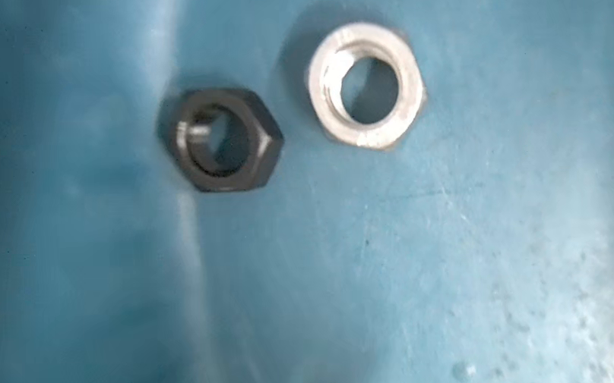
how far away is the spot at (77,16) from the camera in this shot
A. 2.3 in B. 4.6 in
B
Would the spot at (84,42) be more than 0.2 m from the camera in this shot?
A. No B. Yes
A
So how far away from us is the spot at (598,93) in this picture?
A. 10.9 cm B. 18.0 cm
A
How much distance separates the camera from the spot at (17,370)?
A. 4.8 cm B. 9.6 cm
B
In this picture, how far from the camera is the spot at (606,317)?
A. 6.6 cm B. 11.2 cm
B
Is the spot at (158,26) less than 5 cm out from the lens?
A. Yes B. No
B
